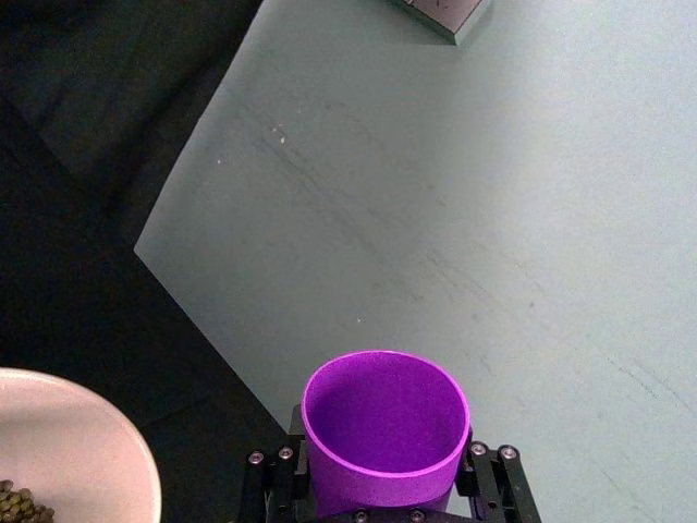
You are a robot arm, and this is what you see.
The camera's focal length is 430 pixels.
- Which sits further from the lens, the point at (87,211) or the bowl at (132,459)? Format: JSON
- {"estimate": "point at (87,211)"}
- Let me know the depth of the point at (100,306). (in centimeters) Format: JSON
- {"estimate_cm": 41.1}
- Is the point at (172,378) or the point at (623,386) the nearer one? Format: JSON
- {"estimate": "point at (172,378)"}
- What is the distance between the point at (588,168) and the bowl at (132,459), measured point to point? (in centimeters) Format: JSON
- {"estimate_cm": 64.3}
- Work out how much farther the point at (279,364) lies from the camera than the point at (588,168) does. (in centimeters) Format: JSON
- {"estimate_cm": 17.8}
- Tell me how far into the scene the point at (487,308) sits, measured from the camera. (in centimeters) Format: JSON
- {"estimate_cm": 65.5}
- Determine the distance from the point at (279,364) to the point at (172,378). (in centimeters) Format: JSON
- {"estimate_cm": 39.9}
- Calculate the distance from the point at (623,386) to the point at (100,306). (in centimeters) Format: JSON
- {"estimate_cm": 65.9}
